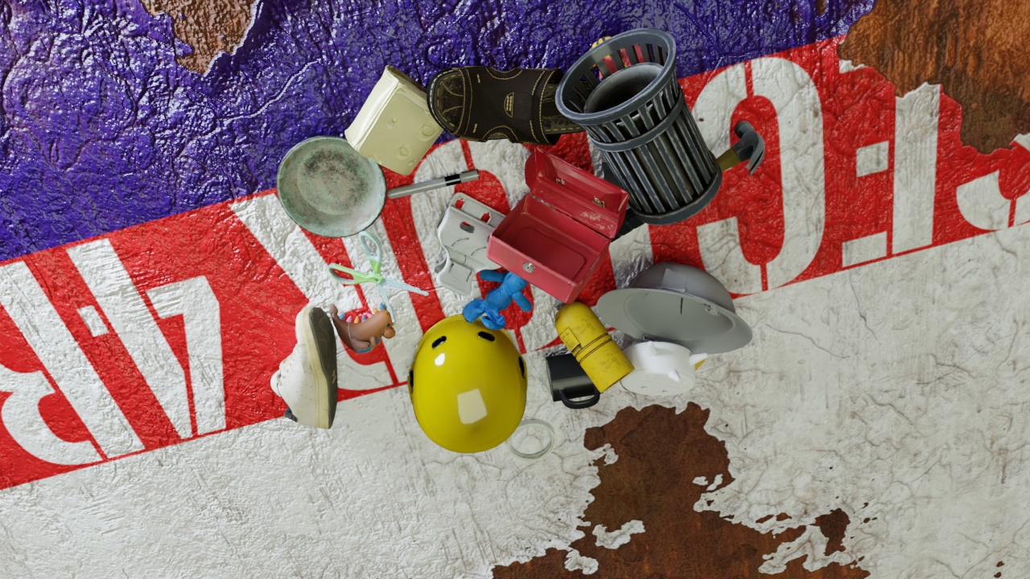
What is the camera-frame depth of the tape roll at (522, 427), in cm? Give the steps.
Edge pixels: (506, 441), (554, 441)
Physical span across the view: about 9.0 cm
Apparent span = 554 - 506 = 48 px
Focal length: about 740 px
Depth = focal length * physical span / apparent span = 740 * 9.0 / 48 = 138.8 cm
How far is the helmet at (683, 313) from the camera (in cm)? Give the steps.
Edge pixels: (599, 298), (752, 336)
Physical span across the view: about 25.7 cm
Apparent span = sqrt((752 - 599)^2 + (336 - 298)^2) = 158 px
Depth = focal length * physical span / apparent span = 740 * 25.7 / 158 = 120.4 cm
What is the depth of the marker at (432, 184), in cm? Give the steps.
Edge pixels: (386, 195), (478, 173)
Physical span across the view: about 14.3 cm
Apparent span = sqrt((478 - 386)^2 + (195 - 173)^2) = 95 px
Depth = focal length * physical span / apparent span = 740 * 14.3 / 95 = 111.4 cm
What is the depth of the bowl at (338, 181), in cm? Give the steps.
Edge pixels: (276, 188), (386, 188)
Physical span across the view: about 16.3 cm
Apparent span = 386 - 276 = 110 px
Depth = focal length * physical span / apparent span = 740 * 16.3 / 110 = 109.7 cm
